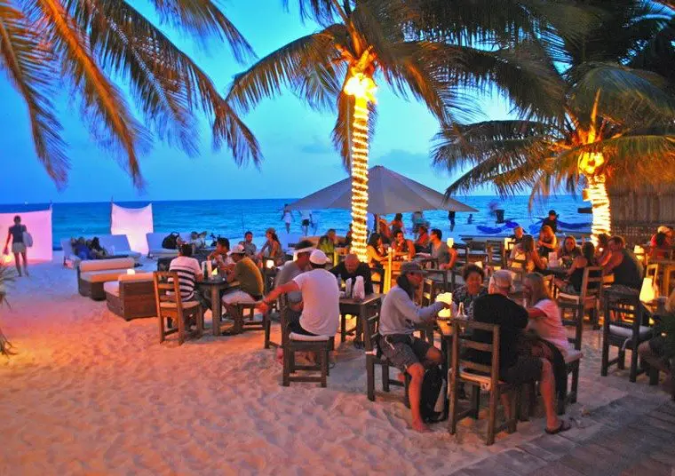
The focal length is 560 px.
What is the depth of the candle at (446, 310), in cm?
527.0
